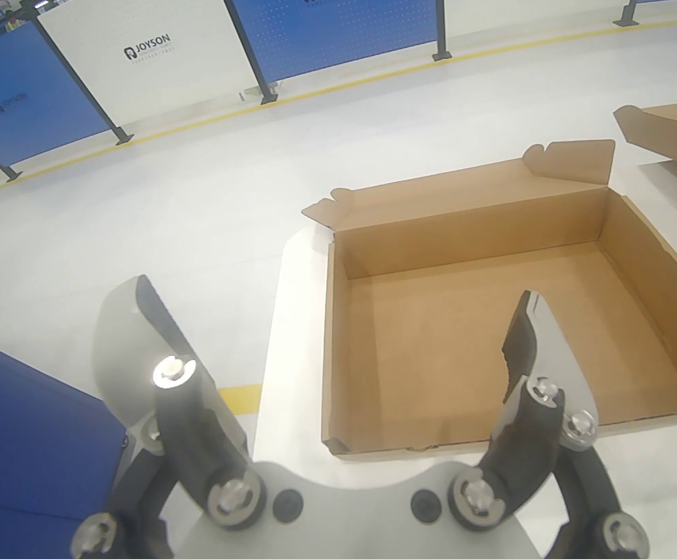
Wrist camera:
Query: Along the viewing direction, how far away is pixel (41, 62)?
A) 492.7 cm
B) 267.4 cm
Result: B
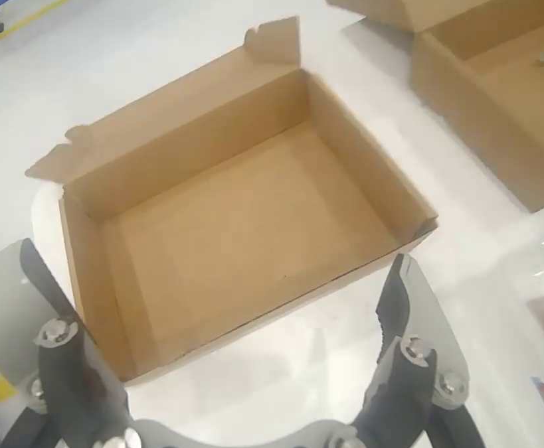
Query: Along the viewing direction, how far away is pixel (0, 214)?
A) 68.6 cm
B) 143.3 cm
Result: B
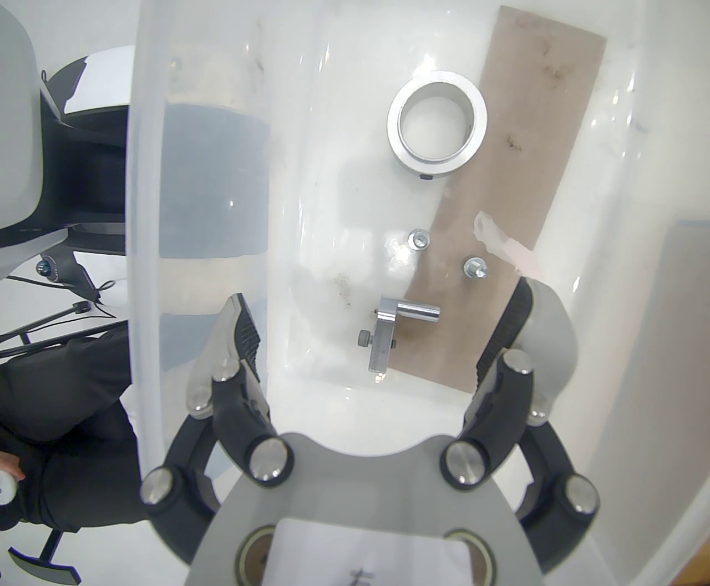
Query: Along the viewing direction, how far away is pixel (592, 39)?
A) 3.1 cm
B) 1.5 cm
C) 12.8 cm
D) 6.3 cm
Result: C
